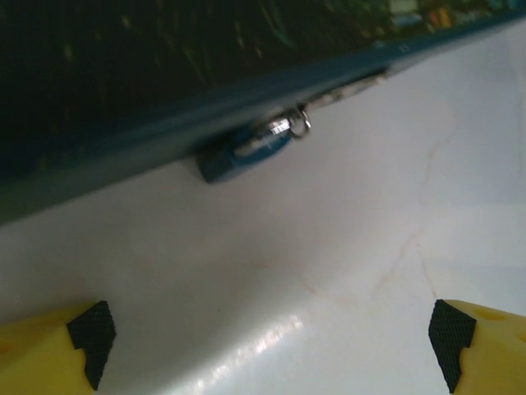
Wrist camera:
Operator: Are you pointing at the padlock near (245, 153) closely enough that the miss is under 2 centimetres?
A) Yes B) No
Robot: B) No
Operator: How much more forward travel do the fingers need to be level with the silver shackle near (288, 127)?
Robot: 0.8 centimetres
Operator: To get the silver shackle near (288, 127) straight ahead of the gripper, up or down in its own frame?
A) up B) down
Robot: A) up
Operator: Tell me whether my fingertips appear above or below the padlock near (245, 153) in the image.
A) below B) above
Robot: A) below
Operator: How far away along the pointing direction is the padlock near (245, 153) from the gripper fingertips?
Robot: 1.5 centimetres
